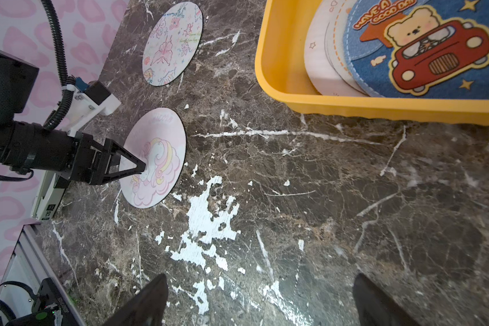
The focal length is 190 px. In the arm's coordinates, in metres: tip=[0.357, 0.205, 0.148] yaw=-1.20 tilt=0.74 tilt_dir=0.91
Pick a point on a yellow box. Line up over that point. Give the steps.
Yellow box: pixel (294, 0)
Going straight down, the gripper lands at: (315, 221)
Error right in the image ~ -0.017 m
Error up in the image ~ 0.266 m
Image right, in the arm's axes = (cos(yaw), sin(yaw)) = (cos(-1.20), sin(-1.20)) = (0.362, -0.932)
Image up, in the arm's axes = (-sin(yaw), cos(yaw)) = (0.932, 0.362)
Move = error right * image right + error up * image up = -0.017 * (0.362, -0.932) + 0.266 * (0.932, 0.362) = (0.242, 0.112) m
Goal = tip + move = (0.357, 0.205) + (0.242, 0.112) = (0.599, 0.317) m
Length of the move = sqrt(0.242**2 + 0.112**2) = 0.267 m
Lined up already (within 0.02 m)? 0.267 >= 0.02, so no
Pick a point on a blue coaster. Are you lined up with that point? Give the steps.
Blue coaster: pixel (437, 40)
Going straight down, the gripper lands at: (315, 221)
Error right in the image ~ 0.121 m
Error up in the image ~ 0.165 m
Image right, in the arm's axes = (cos(yaw), sin(yaw)) = (cos(-1.20), sin(-1.20)) = (0.362, -0.932)
Image up, in the arm's axes = (-sin(yaw), cos(yaw)) = (0.932, 0.362)
Move = error right * image right + error up * image up = 0.121 * (0.362, -0.932) + 0.165 * (0.932, 0.362) = (0.198, -0.053) m
Goal = tip + move = (0.357, 0.205) + (0.198, -0.053) = (0.555, 0.152) m
Length of the move = sqrt(0.198**2 + (-0.053)**2) = 0.205 m
Lined up (within 0.02 m)? 0.205 >= 0.02, so no
